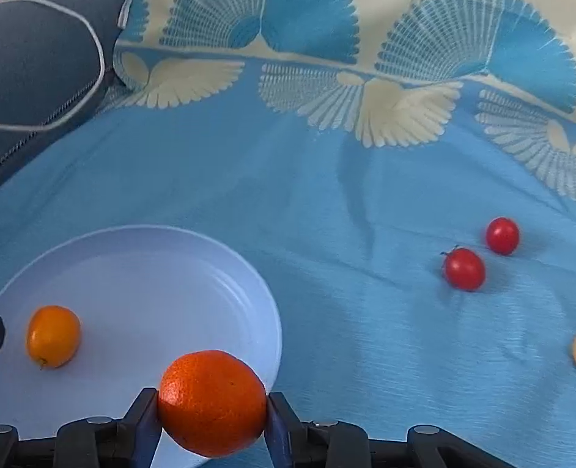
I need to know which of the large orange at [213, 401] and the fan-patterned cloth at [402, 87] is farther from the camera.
the fan-patterned cloth
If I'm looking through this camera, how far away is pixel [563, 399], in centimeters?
about 25.7 cm
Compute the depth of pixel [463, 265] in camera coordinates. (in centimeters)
about 32.2 cm
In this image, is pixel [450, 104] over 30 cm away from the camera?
yes
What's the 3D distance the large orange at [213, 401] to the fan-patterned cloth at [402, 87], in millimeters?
about 503 mm
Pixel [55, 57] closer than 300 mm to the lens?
no
